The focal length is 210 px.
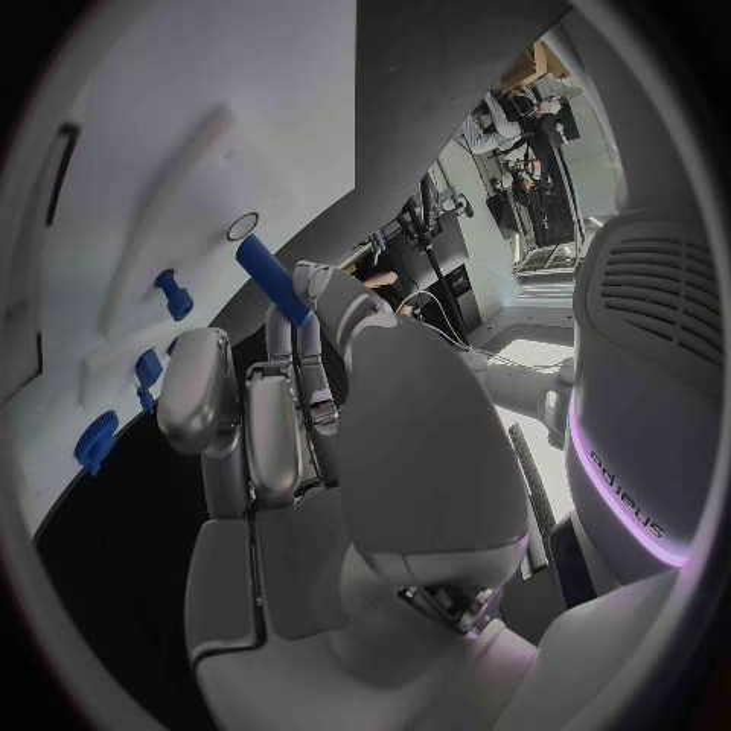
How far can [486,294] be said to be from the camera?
2908mm

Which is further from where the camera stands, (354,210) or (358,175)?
(354,210)

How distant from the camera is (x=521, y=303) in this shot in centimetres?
261.1

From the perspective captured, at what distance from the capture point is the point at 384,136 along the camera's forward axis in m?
0.127

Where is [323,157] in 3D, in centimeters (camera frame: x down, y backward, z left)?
(-10.6, -10.4, 2.4)

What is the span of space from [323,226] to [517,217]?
10.506 feet

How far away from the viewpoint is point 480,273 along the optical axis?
9.169ft

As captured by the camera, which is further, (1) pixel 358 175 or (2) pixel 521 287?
(2) pixel 521 287

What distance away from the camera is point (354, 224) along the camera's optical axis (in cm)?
34.6

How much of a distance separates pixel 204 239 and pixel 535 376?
54.7cm

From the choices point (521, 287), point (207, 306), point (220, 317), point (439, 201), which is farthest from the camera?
point (521, 287)

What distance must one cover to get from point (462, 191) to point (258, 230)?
10.733 feet

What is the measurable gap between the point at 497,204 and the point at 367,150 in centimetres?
322.8

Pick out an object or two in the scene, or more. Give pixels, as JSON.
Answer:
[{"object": "blue peg", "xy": [271, 277]}]

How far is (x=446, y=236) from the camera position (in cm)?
134.0

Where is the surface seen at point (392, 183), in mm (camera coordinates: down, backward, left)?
(-215, -255, -45)

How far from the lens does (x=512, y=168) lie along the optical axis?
1.716 metres

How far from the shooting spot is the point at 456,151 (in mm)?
2125
